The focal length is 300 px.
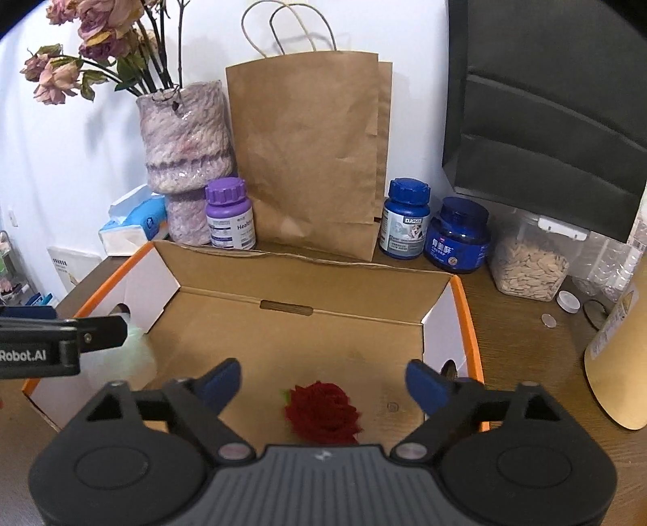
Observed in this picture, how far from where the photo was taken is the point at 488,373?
252 mm

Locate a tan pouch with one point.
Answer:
(619, 356)

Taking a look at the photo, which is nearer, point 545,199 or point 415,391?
point 415,391

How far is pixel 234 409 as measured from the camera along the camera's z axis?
0.22 m

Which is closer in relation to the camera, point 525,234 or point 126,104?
point 525,234

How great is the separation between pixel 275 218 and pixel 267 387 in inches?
9.43

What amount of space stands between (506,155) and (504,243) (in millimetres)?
125

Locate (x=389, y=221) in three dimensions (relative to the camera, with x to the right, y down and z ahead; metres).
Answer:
(0.084, -0.091, 0.374)

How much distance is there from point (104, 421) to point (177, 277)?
0.30 metres

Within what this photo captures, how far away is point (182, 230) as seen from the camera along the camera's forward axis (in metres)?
0.40

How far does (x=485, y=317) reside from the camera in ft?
1.01

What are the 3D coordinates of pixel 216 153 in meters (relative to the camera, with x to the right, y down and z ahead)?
(-0.144, -0.185, 0.354)

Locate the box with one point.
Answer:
(469, 324)

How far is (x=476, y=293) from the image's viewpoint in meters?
0.34

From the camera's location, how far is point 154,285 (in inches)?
11.65

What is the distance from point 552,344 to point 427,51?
0.39 m

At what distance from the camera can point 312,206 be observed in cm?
36.5

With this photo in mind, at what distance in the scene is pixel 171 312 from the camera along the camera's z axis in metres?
0.31

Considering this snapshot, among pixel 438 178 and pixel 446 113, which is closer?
pixel 446 113
